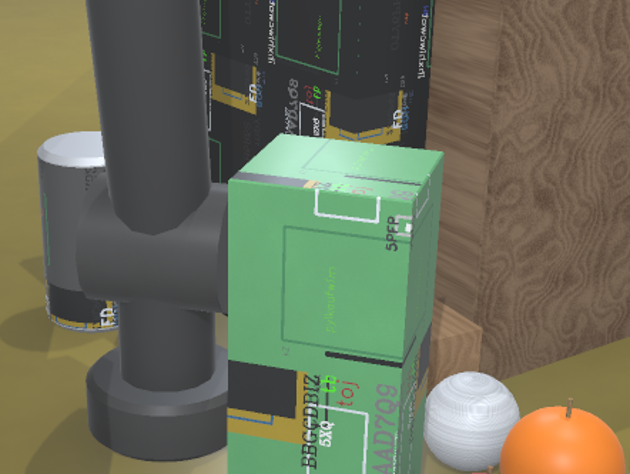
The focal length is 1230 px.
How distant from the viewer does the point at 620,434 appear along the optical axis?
2.337ft

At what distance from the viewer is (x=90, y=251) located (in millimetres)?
639

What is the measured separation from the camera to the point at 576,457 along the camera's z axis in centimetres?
59.4

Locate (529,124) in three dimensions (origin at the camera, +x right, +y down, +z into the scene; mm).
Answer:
(124, -65, 710)

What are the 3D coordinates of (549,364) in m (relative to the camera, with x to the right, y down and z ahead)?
(0.152, 0.083, 0.792)

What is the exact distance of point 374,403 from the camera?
1.737 feet

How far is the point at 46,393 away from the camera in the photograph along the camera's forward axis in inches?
29.03

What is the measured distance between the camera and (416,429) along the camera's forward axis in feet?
1.922

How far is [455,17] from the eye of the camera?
70.1 centimetres

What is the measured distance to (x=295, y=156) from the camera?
21.36 inches
